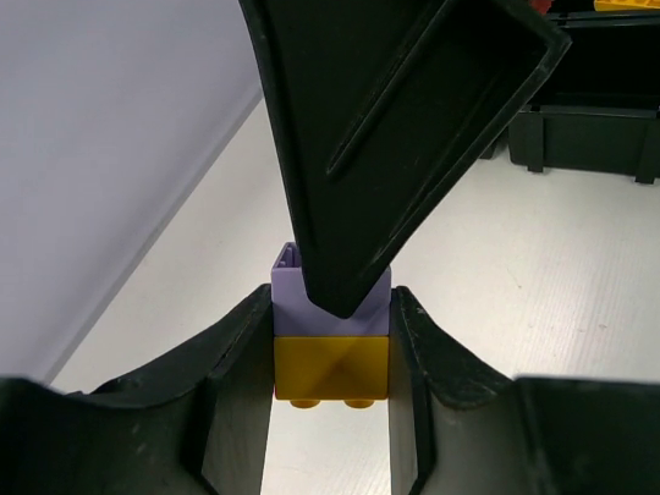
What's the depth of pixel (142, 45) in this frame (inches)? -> Around 21.5 in.
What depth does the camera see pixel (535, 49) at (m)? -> It's 0.093 m away.
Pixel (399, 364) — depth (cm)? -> Roughly 8.7 cm.
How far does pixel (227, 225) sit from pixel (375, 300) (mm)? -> 447 mm or so.
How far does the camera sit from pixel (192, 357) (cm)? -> 9.2 cm or so.
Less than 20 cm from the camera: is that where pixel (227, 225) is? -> no
